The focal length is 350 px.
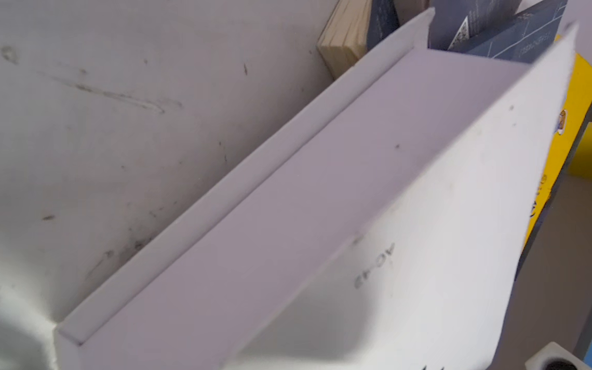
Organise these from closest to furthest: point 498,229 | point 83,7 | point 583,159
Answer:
point 83,7
point 498,229
point 583,159

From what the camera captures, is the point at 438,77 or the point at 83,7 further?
the point at 438,77

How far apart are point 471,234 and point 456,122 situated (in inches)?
1.64

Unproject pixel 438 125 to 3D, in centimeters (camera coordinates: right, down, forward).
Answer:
(3.5, -1.4, 9.9)

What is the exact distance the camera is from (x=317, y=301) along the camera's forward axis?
0.079 m

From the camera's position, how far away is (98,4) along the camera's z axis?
0.077 m

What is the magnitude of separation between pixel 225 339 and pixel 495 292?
14.5cm

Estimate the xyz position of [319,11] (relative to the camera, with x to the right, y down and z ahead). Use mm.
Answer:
(7, -61, 140)

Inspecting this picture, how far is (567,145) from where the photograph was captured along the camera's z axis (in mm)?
420

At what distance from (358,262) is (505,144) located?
5.8 cm

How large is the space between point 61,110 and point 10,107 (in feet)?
0.034

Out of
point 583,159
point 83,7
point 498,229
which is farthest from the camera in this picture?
point 583,159

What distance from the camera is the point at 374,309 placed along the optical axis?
0.100 m

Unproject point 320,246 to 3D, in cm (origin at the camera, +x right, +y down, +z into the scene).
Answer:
(0.5, 1.3, 8.1)

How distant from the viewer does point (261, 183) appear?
105mm

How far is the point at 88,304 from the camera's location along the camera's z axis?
0.277 feet

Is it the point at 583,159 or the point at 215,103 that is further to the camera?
the point at 583,159

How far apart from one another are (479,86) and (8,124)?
0.384 feet

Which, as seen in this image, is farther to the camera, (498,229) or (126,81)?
(498,229)

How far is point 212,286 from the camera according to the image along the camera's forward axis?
0.265 ft

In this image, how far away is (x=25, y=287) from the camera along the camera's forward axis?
0.077 metres

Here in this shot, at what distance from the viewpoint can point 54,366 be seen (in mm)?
87
